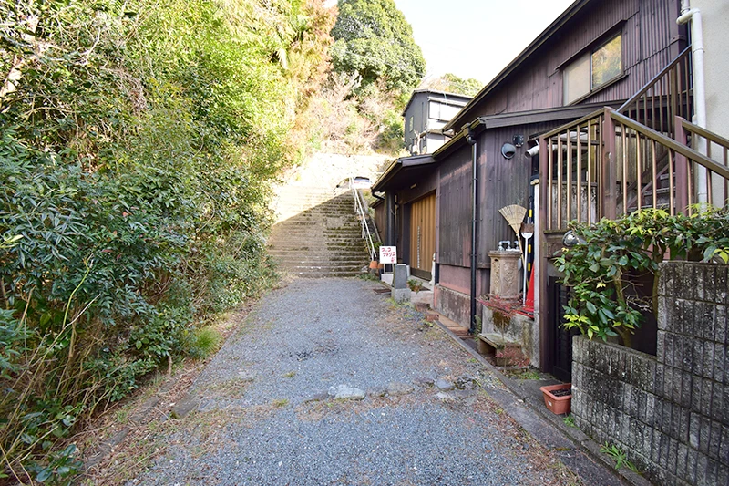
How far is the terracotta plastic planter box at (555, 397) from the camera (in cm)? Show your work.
Endpoints: (540, 390), (571, 390)
True size ≈ 26.0 cm
Size in the image = 571 − 540 = 31 px
Focal length ≈ 300 px
Depth = focal length × true size / size in the image = 300 × 26.0 / 31 = 251.6 cm
